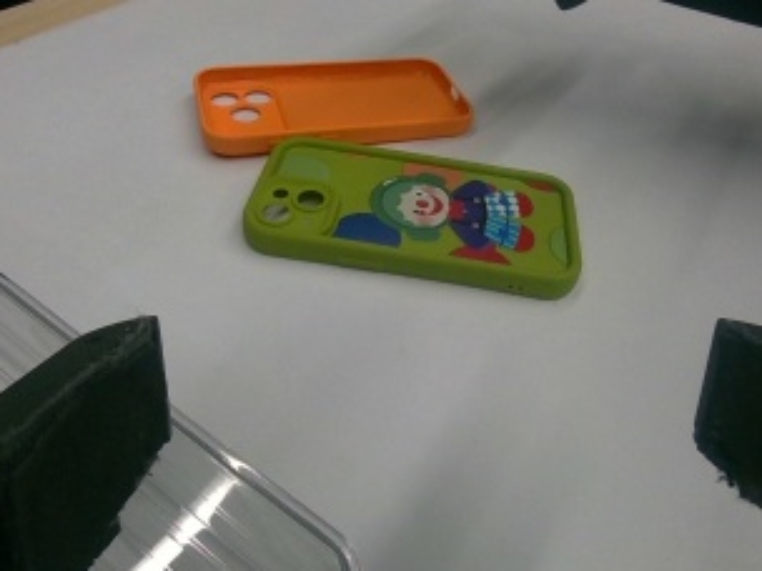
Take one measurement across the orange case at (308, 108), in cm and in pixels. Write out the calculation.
Real size ≈ 15.6 cm
Edges: (200, 113), (468, 101)
Apparent size = √((468 - 200)² + (113 - 101)²) = 268 px
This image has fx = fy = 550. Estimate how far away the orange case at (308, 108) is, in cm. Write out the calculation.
Distance from the camera = focal length · real size / apparent size = 550 · 15.6 / 268 = 32.0 cm
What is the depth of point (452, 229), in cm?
24.6
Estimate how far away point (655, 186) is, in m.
0.300
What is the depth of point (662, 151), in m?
0.322
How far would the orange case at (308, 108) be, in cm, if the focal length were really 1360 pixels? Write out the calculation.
Distance from the camera = focal length · real size / apparent size = 1360 · 15.6 / 268 = 79.2 cm
